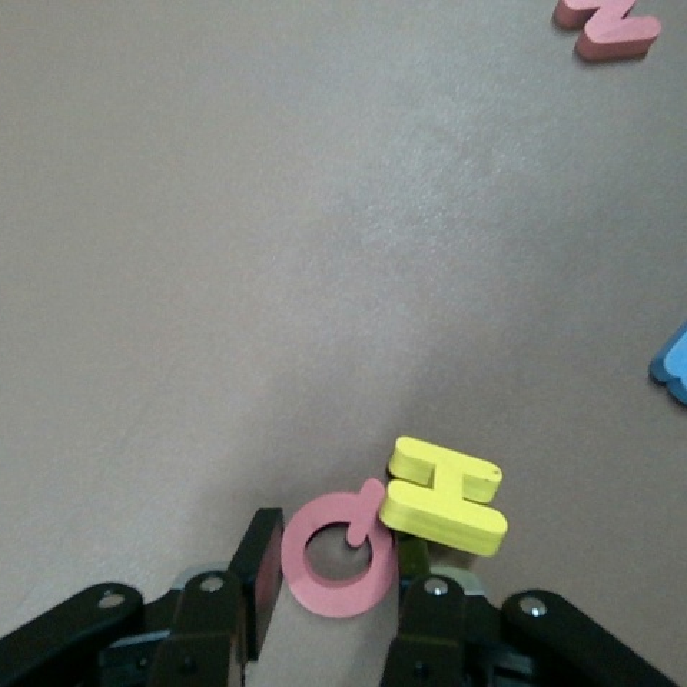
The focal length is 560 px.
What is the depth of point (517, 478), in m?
0.164
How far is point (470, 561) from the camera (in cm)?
16.0
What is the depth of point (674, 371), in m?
0.163
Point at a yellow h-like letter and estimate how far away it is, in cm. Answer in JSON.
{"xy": [435, 500], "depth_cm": 14.0}
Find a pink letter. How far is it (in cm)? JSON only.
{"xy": [349, 597], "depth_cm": 15.1}
